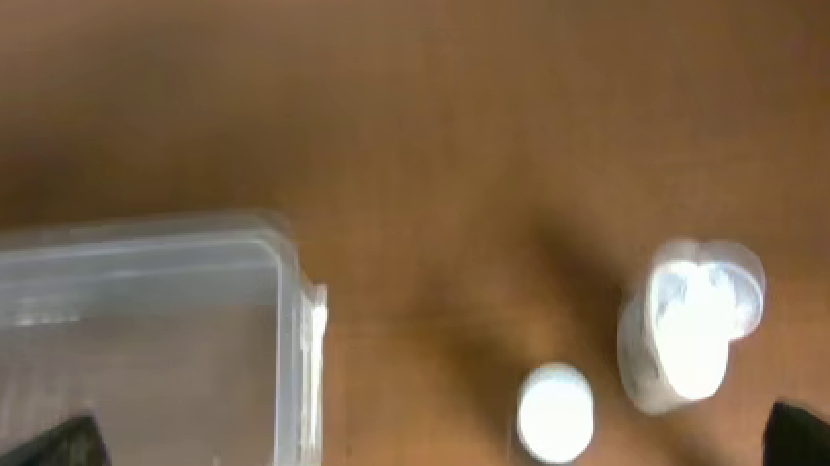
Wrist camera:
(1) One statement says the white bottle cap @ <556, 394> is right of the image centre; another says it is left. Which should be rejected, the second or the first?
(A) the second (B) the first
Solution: (A)
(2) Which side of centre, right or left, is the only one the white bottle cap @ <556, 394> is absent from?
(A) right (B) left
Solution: (B)
